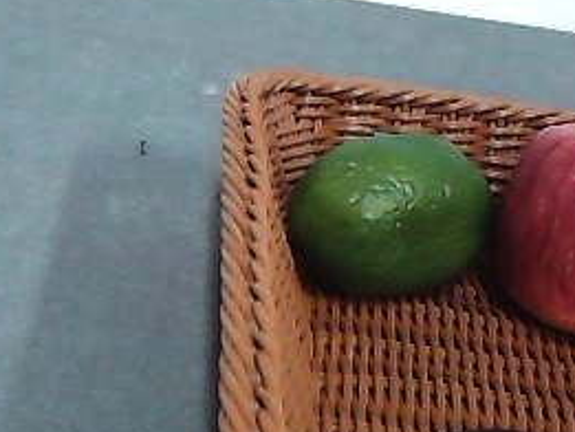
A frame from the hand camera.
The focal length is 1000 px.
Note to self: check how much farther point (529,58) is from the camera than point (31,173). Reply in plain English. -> About 25.6 centimetres.
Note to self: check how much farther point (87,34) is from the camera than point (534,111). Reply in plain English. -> About 17.1 centimetres.
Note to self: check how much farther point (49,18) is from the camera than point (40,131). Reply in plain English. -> About 13.0 centimetres.
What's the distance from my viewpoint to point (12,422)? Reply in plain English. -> Its depth is about 29.3 centimetres.
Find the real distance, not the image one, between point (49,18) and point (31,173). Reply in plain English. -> ~19.6 centimetres
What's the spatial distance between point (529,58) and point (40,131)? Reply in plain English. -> It comes to 35.9 centimetres.
